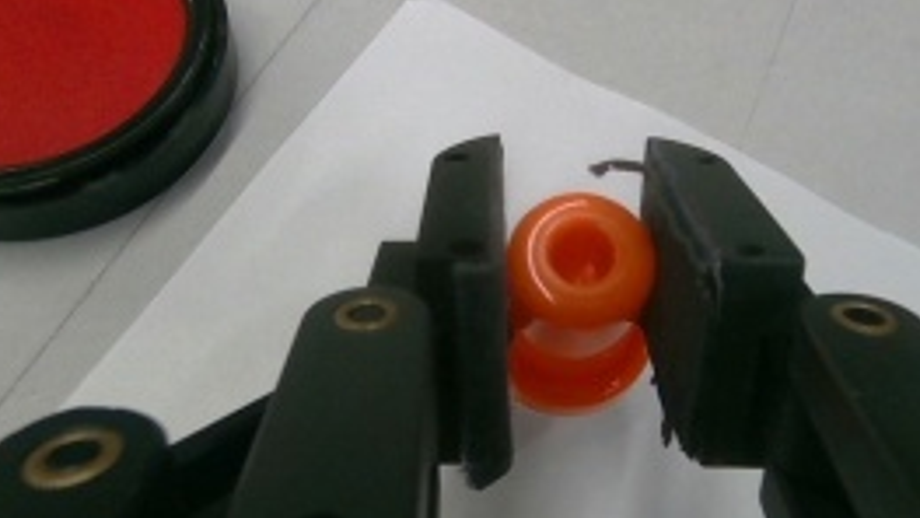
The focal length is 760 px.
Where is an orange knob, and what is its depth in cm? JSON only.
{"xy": [578, 253], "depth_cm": 10.4}
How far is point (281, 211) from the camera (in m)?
0.135
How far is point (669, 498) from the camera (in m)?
0.124
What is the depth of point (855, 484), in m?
0.064
